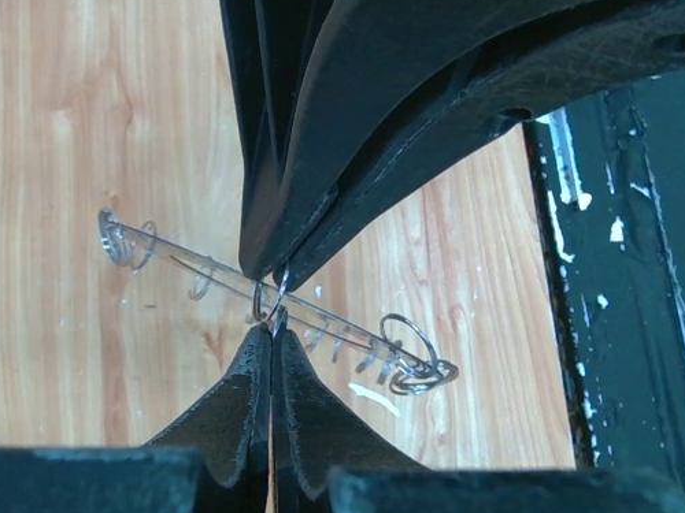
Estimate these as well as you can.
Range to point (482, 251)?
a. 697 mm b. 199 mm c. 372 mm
c
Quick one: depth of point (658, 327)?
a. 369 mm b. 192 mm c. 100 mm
a
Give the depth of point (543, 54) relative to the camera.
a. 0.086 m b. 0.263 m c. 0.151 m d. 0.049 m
a
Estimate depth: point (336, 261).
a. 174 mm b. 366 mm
b
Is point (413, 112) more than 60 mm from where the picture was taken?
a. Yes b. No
a
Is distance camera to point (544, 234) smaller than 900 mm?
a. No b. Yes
b
